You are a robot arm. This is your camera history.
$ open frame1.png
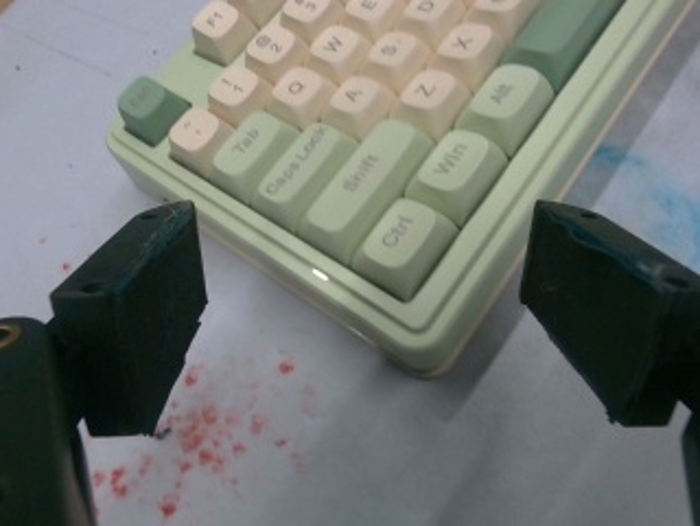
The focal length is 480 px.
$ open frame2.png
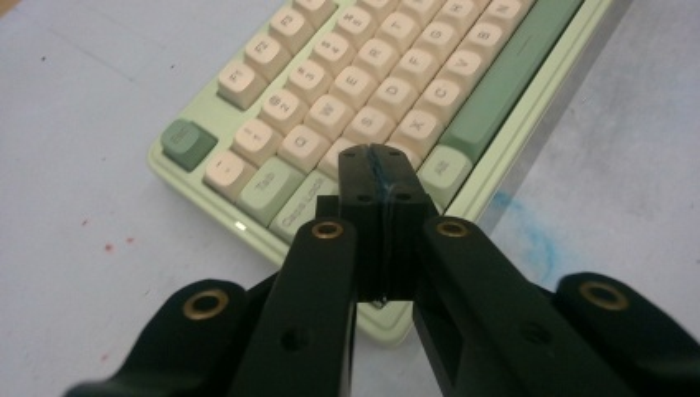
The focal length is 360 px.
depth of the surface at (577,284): 65 millimetres
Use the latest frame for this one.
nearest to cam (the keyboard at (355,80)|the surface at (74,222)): The keyboard at (355,80)
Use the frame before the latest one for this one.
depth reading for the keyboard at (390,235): 115 millimetres
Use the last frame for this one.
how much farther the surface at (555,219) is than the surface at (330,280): 93 millimetres
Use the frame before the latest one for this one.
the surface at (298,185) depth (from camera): 128 millimetres
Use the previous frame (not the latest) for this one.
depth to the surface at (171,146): 148 millimetres
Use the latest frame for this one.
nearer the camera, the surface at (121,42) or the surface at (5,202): The surface at (5,202)
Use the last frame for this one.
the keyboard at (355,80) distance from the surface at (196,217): 106 millimetres
